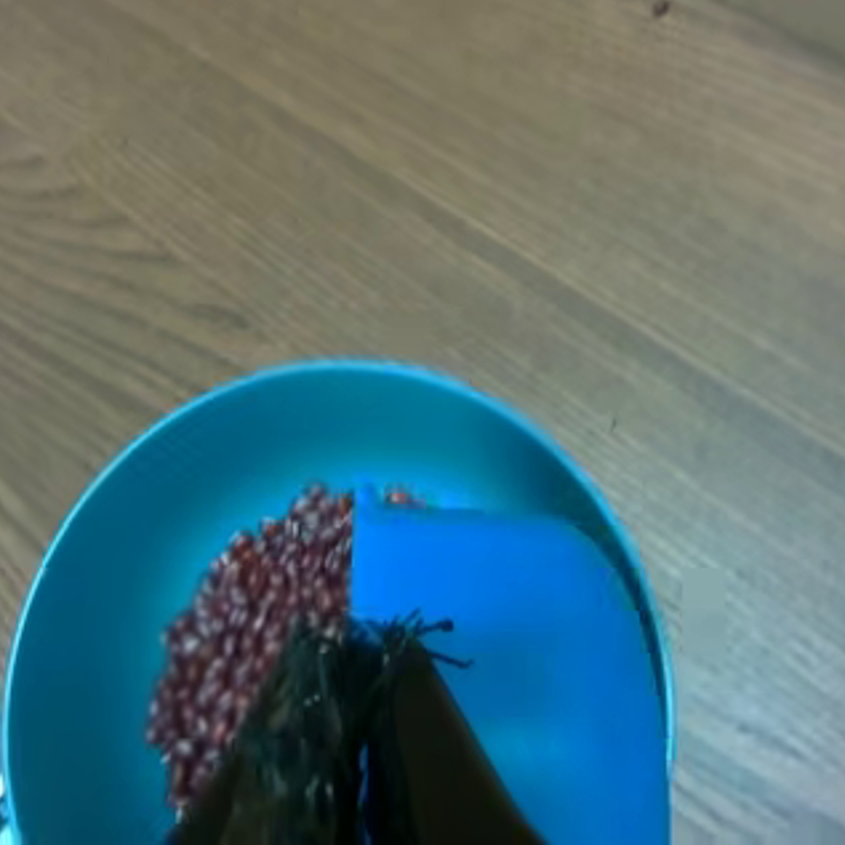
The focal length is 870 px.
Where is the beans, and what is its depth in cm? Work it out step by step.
Position in the image: (227, 646)
Endpoints: (152, 743), (351, 499)
Size in pixels = √((351 − 152)² + (743 − 499)²) = 315 px
Actual size ≈ 9.4 cm
Depth = focal length × actual size / size in pixels = 870 × 9.4 / 315 = 26.0 cm
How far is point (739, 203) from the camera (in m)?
0.36
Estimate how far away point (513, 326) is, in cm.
35.1
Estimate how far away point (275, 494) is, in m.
0.28
